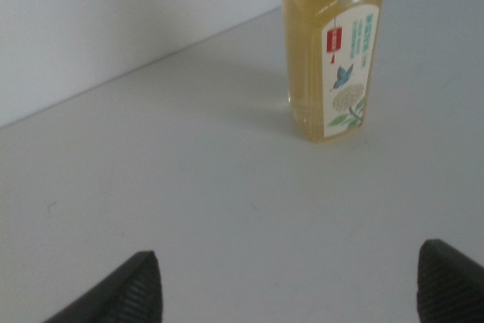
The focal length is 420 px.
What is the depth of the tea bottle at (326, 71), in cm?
33.4
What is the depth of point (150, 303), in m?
0.11
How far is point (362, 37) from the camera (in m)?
0.30
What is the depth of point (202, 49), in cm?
48.4
